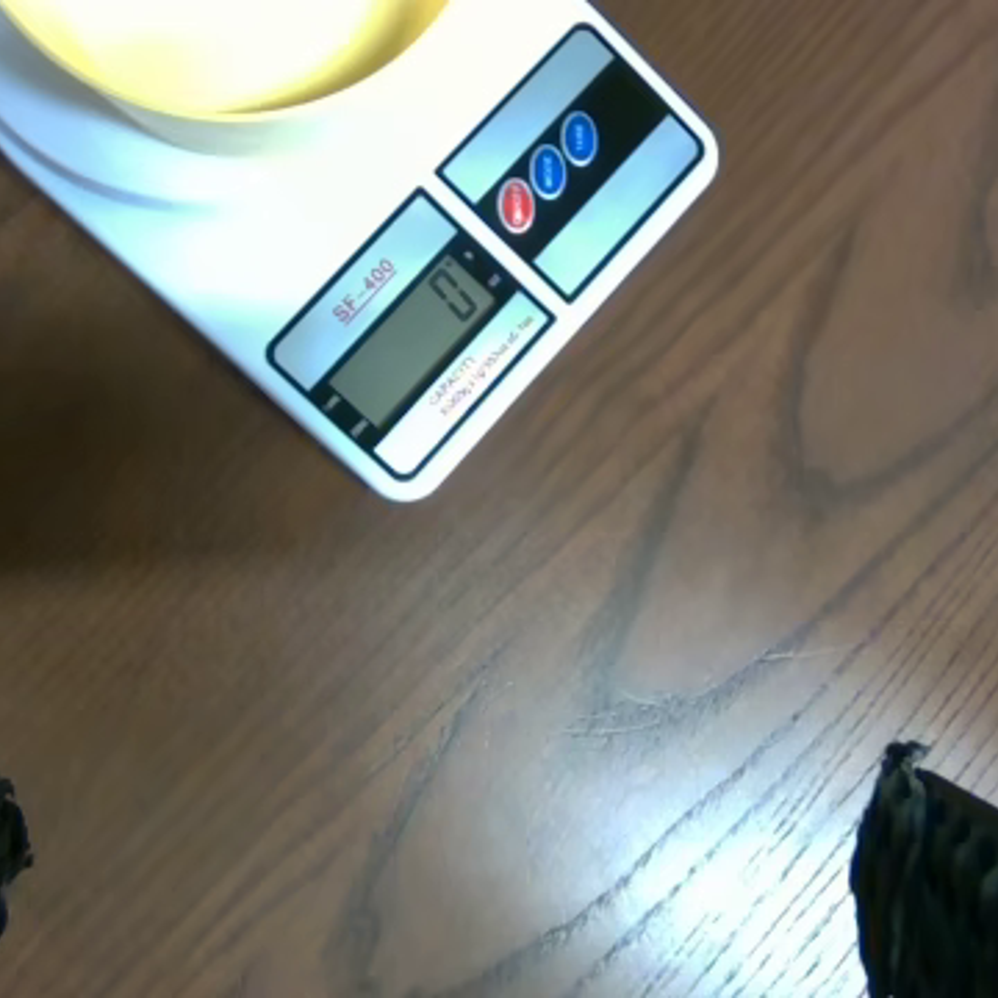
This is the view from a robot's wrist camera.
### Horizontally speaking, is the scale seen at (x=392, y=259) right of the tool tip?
no

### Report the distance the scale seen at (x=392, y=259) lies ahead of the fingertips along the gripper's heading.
192 millimetres

